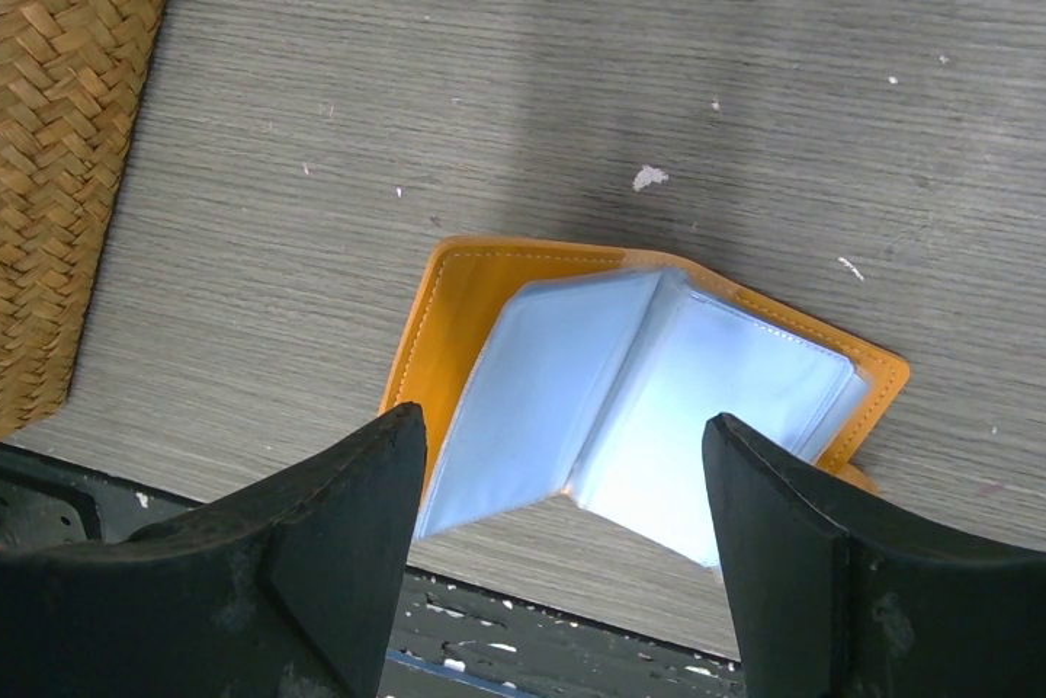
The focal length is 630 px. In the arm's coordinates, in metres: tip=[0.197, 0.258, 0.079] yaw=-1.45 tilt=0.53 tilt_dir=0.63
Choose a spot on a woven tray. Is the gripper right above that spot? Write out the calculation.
Woven tray: pixel (53, 54)
Going straight down, the gripper lands at: (606, 348)
Error right in the image ≈ -0.155 m
Error up in the image ≈ 0.080 m
Image right, in the arm's axes = (cos(yaw), sin(yaw)) = (cos(-1.45), sin(-1.45)) = (0.121, -0.993)
Image up, in the arm's axes = (-sin(yaw), cos(yaw)) = (0.993, 0.121)
Move = error right × image right + error up × image up = -0.155 × (0.121, -0.993) + 0.080 × (0.993, 0.121) = (0.061, 0.164) m
Target = tip + move = (0.197, 0.258) + (0.061, 0.164) = (0.258, 0.422) m
Length of the move = √(0.061² + 0.164²) = 0.175 m
Lined up (within 0.02 m)? 0.175 ≥ 0.02, so no
